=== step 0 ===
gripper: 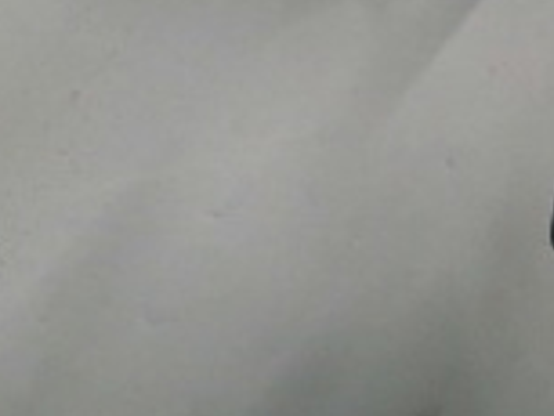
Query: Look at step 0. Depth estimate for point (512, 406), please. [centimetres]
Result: approx. 12 cm
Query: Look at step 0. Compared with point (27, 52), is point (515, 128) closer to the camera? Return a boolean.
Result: true
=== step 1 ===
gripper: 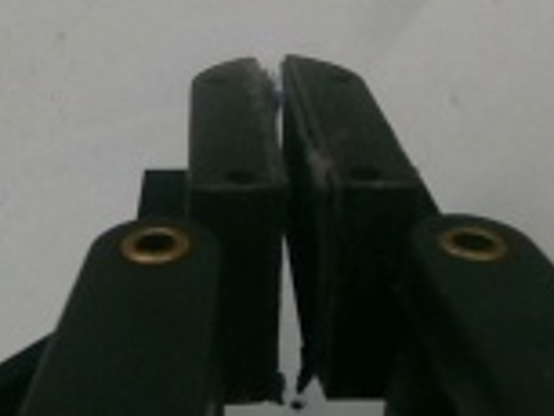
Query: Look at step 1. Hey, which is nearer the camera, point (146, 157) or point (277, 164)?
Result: point (277, 164)
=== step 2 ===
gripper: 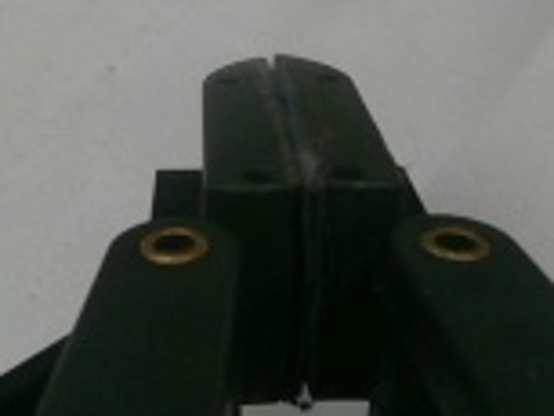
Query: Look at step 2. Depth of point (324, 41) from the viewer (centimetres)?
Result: approx. 14 cm
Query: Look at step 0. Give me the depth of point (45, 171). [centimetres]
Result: approx. 17 cm
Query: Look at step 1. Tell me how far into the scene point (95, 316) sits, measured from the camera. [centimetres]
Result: approx. 7 cm
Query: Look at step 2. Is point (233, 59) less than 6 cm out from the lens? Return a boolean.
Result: false
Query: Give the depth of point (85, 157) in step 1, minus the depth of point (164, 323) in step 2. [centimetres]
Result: 9 cm
